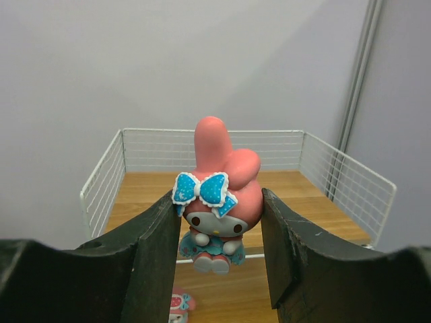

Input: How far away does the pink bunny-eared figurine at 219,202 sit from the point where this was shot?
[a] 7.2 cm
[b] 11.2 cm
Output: [b] 11.2 cm
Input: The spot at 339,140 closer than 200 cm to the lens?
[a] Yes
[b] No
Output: [a] Yes
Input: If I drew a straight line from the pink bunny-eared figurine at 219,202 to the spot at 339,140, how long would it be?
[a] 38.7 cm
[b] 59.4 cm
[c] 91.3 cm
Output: [c] 91.3 cm
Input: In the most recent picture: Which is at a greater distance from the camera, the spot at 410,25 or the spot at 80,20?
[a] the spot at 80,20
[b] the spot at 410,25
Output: [b] the spot at 410,25
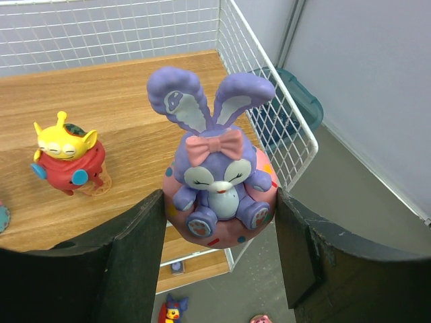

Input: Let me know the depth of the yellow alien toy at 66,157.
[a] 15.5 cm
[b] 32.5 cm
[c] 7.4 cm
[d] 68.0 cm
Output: [a] 15.5 cm
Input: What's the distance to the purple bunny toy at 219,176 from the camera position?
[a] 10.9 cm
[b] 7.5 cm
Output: [a] 10.9 cm
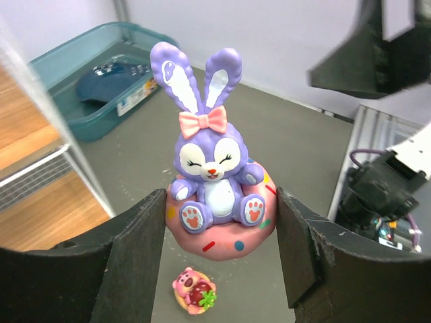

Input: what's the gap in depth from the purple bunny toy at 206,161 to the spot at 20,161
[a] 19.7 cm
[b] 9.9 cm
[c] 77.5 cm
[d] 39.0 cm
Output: [b] 9.9 cm
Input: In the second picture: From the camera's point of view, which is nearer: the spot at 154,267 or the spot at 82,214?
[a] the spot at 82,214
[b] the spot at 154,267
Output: [b] the spot at 154,267
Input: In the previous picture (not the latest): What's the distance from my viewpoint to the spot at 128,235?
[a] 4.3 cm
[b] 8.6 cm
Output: [b] 8.6 cm
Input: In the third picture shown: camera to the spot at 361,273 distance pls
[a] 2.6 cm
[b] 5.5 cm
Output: [b] 5.5 cm
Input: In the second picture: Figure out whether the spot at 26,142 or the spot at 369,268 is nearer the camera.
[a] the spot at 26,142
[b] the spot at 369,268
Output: [b] the spot at 369,268
